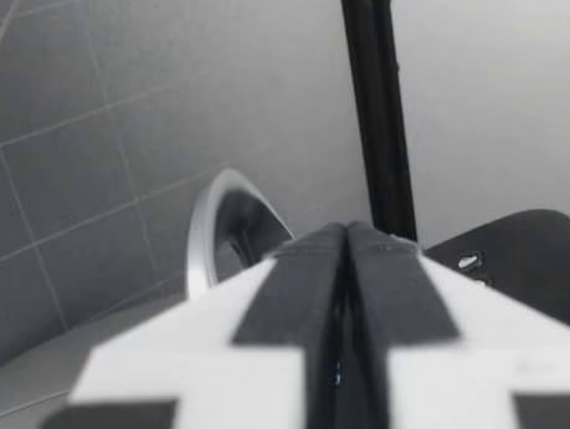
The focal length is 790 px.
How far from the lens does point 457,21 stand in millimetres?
467

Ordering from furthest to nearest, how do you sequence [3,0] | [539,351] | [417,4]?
[417,4] > [3,0] > [539,351]

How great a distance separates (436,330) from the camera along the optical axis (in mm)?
72

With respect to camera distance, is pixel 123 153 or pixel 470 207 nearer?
pixel 123 153

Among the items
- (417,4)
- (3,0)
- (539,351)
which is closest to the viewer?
(539,351)

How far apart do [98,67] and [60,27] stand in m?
0.024

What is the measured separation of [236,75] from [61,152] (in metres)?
0.094

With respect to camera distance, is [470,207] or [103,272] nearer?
[103,272]

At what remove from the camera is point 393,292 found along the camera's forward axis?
83 millimetres

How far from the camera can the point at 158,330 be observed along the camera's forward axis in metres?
0.074

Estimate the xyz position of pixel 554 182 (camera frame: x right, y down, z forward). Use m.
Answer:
(0.198, -0.024, 0.571)

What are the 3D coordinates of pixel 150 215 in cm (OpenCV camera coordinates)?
(-6.4, 0.1, 38.8)

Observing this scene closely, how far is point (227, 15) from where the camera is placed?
38.2 cm

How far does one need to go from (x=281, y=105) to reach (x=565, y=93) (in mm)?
243

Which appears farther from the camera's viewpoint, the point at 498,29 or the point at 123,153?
the point at 498,29

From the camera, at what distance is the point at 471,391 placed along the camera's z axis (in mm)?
61

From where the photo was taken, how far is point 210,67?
1.260 ft

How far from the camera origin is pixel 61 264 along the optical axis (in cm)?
36.7

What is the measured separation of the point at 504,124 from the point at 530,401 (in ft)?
1.589

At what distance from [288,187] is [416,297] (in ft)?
1.164

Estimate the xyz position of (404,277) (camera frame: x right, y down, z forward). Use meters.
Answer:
(0.013, 0.007, 0.088)

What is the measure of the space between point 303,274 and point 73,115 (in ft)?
0.914

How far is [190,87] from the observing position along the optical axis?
38.1 centimetres
